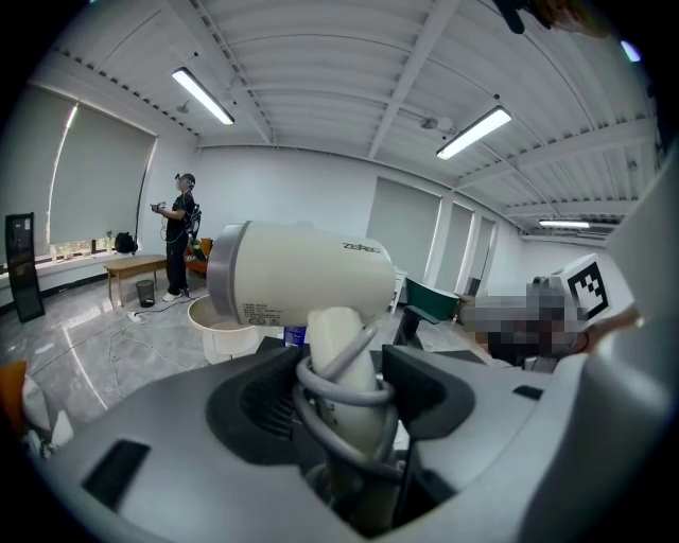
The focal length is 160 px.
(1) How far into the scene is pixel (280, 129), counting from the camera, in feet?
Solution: 6.9
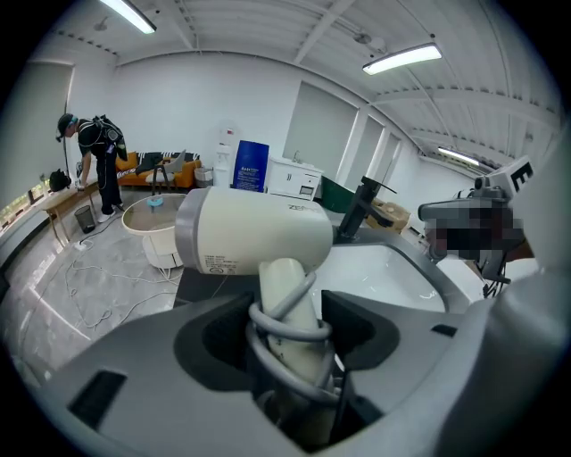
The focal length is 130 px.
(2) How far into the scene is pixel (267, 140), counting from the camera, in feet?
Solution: 7.5
